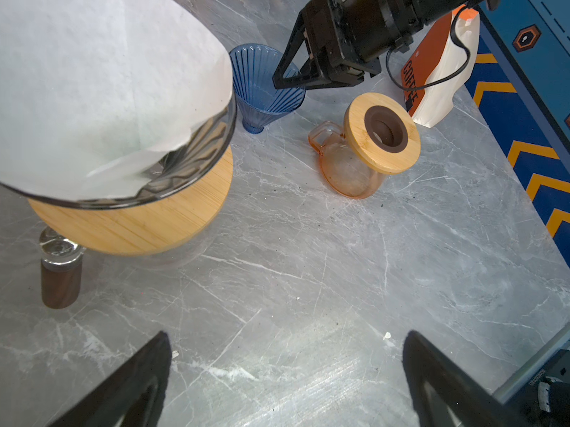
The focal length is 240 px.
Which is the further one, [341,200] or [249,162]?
[341,200]

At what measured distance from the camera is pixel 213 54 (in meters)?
0.124

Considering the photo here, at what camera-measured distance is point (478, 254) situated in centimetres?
40.4

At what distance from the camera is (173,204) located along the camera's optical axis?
0.157 meters

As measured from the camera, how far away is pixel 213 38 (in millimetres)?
122

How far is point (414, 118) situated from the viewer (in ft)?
1.480

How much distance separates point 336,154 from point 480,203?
0.341 metres

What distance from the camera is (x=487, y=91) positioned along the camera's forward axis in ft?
1.928

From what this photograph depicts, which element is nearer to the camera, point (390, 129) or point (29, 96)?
point (29, 96)

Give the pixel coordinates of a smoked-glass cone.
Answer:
(210, 140)

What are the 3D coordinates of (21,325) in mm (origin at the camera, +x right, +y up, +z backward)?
(-223, -89, -209)

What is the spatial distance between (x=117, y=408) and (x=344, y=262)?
0.282 meters

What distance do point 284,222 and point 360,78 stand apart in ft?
0.594

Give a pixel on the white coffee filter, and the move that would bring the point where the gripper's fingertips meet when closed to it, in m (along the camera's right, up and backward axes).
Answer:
(84, 92), offset (-0.109, 0.110, -0.035)

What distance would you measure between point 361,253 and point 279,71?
0.243 m

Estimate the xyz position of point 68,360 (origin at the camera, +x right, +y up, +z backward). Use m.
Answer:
(-0.186, -0.118, -0.211)

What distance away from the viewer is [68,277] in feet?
0.544

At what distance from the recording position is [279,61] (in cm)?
29.6

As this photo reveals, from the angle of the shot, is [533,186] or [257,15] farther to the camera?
[533,186]
